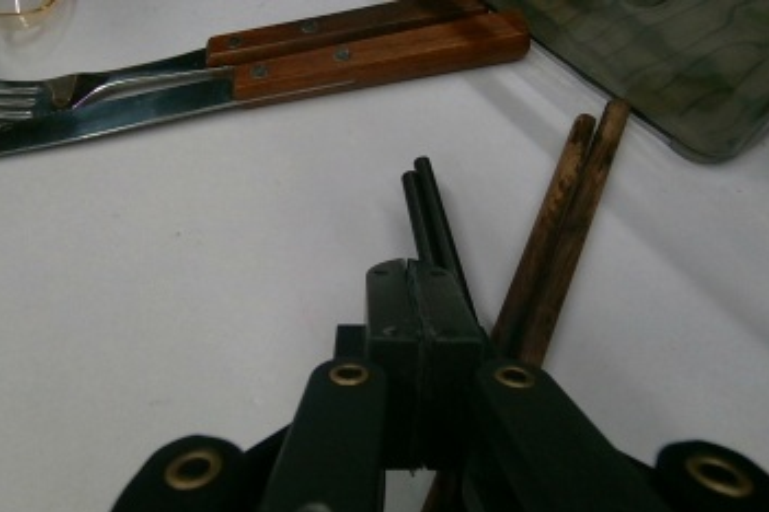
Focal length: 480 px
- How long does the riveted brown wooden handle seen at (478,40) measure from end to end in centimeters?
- About 9.5 centimetres.
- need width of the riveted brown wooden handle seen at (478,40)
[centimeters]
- About 1.5 centimetres.
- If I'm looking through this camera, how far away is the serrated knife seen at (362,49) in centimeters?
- About 15.5 centimetres.
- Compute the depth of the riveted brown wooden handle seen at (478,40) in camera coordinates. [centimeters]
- About 15.2 centimetres.
